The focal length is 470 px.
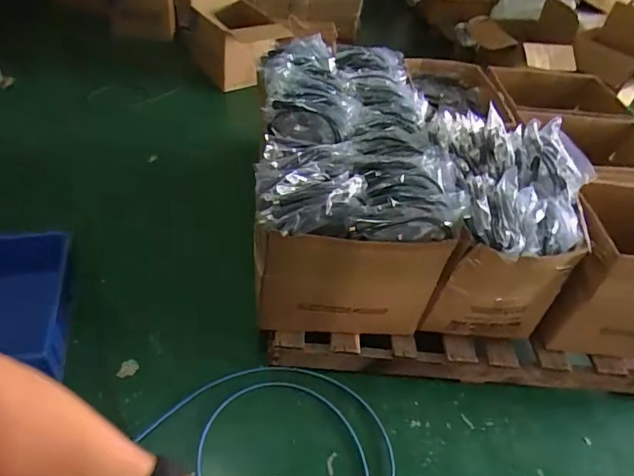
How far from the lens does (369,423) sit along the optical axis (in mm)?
1372

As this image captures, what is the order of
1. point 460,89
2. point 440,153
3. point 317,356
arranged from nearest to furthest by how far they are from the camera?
point 440,153
point 317,356
point 460,89

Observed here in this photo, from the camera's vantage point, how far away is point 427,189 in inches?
46.56

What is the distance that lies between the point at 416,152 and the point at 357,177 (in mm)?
208

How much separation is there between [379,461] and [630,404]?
3.068 ft

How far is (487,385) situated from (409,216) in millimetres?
691

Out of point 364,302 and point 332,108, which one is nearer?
point 364,302

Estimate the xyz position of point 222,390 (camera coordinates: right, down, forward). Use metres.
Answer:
(-0.289, 0.463, 1.407)

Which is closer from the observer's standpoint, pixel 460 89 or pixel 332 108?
pixel 332 108

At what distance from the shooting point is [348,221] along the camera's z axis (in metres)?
1.136

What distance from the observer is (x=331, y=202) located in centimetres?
113.1

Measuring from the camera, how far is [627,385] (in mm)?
1524

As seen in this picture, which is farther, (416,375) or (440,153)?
(416,375)

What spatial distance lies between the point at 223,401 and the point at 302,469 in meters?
0.298

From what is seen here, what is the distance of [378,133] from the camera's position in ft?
4.698

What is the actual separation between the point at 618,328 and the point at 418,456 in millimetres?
665

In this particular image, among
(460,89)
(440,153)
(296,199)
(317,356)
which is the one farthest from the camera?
(460,89)

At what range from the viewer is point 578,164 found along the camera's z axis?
53.24 inches

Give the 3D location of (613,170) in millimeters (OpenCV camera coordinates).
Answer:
(967, -222, 1598)

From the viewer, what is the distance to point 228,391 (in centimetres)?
140.0

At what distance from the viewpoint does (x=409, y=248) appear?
116.3 centimetres

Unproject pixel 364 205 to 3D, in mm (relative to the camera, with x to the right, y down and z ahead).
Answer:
(111, -78, 1128)

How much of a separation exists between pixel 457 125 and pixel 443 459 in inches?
37.52
